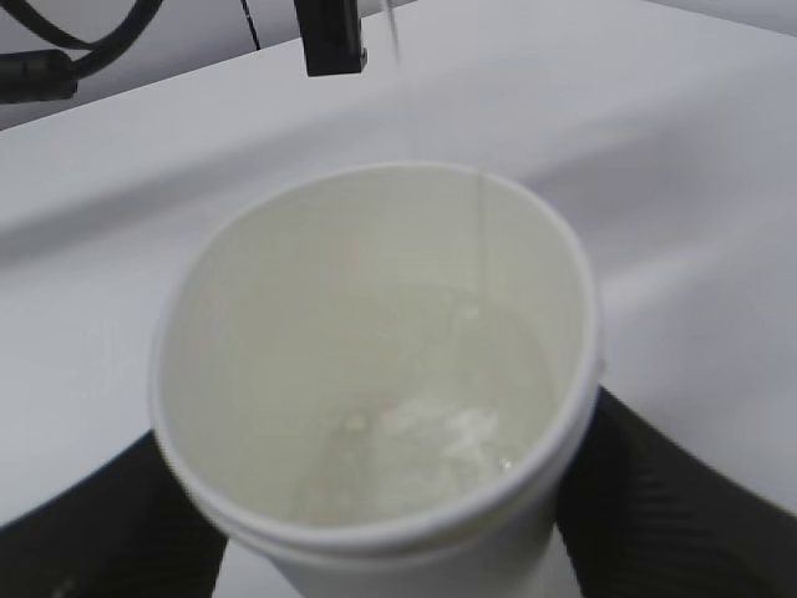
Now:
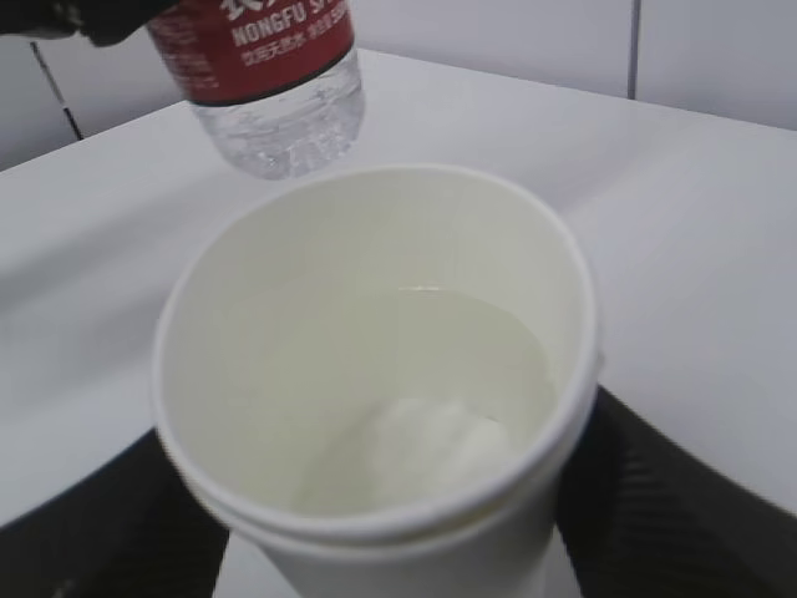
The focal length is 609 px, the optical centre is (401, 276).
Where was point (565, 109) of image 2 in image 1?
[771, 59]
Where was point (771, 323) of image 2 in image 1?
out of view
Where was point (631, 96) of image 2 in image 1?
out of view
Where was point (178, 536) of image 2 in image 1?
on the gripper
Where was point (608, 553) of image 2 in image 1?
on the gripper
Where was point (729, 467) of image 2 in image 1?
out of view
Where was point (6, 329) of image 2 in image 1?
[182, 221]
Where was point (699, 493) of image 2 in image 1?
on the gripper
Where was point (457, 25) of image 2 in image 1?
out of view
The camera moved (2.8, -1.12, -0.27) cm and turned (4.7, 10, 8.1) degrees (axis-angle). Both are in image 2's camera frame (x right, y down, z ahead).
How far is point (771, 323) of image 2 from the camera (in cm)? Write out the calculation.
Same point in image 1: out of view, so can't triangulate
Depth by eye ≈ 24.7 cm
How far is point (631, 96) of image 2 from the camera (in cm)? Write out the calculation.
Same point in image 1: out of view, so can't triangulate
Depth by eye ≈ 47.0 cm
